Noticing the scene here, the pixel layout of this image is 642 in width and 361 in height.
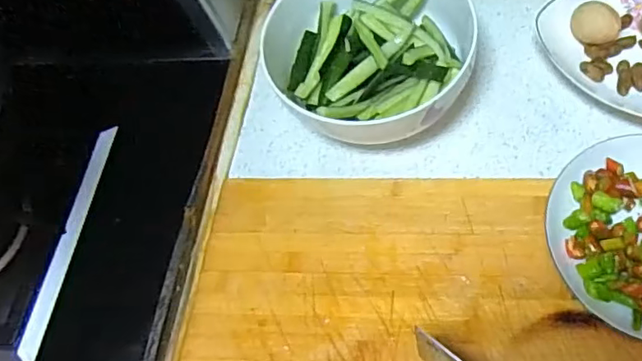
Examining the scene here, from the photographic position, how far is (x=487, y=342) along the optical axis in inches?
17.65

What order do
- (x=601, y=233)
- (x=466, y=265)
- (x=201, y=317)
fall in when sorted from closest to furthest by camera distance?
(x=601, y=233) < (x=466, y=265) < (x=201, y=317)

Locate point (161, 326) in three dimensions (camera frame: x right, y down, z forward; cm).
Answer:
(-13.6, 12.7, 54.1)

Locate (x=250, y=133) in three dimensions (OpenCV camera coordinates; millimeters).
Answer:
(-72, -51, 620)

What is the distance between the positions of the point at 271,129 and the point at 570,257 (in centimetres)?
33.0

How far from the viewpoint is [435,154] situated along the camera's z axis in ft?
1.81

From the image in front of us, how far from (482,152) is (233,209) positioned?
0.25 meters

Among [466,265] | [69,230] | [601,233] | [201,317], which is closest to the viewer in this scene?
[601,233]

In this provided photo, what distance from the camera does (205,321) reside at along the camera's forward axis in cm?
52.6

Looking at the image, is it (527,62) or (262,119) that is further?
(262,119)

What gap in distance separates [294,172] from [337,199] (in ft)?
0.21

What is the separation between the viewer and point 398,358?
465 millimetres

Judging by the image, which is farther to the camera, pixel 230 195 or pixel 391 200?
pixel 230 195

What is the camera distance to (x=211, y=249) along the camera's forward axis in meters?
0.55

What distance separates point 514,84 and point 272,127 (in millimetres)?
261

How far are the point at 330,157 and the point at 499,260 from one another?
202mm

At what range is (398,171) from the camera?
1.822 ft

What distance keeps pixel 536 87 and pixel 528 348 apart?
26.4 cm

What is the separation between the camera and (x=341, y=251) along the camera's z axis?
514 millimetres

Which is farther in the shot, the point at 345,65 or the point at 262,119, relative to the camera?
the point at 262,119

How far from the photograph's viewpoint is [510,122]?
54.3 cm

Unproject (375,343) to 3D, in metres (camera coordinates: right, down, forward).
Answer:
(0.047, 0.134, 0.476)

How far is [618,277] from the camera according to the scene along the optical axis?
42.3cm
